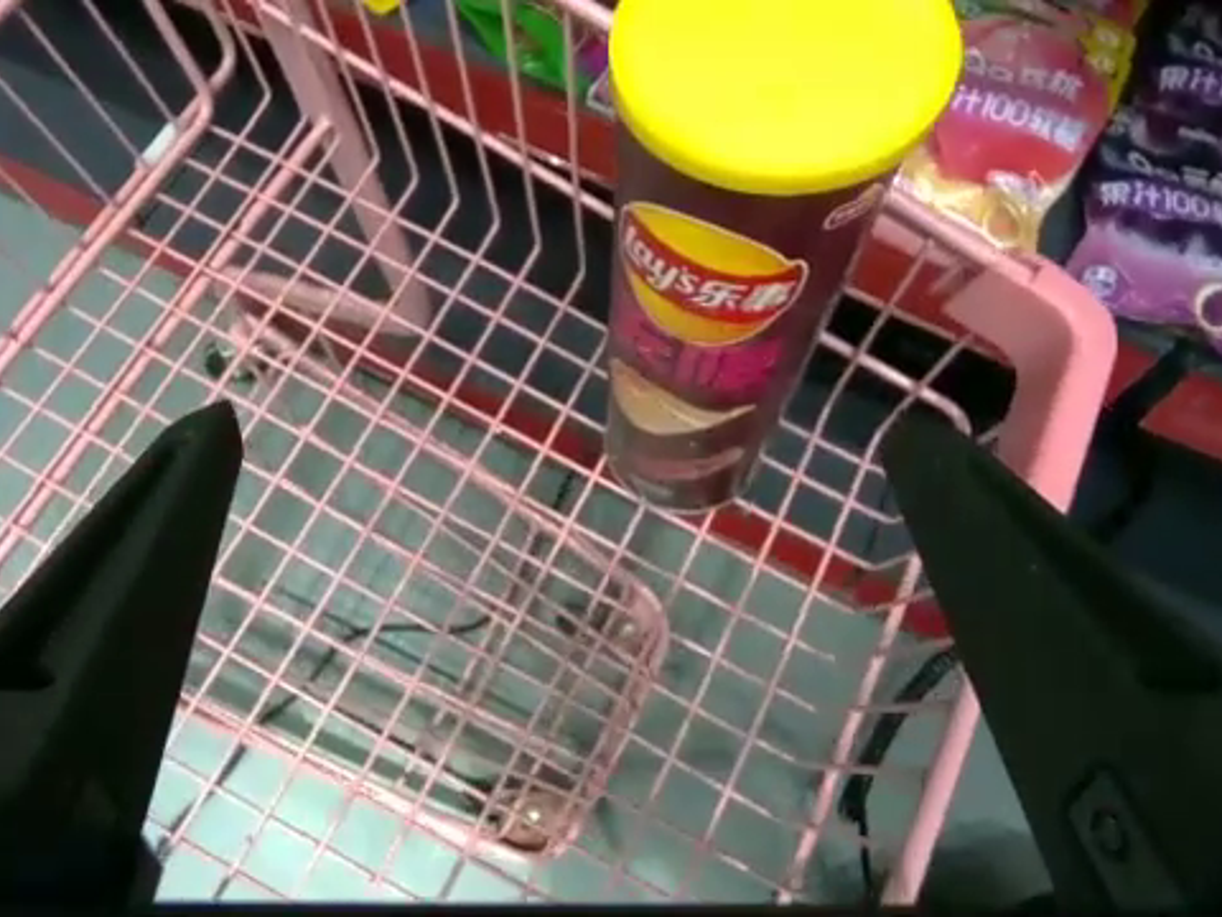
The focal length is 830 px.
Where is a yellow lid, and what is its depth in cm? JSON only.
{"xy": [780, 92], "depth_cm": 15.1}
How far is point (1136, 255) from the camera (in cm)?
46.8
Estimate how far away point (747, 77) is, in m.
0.152
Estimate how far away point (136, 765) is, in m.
0.085
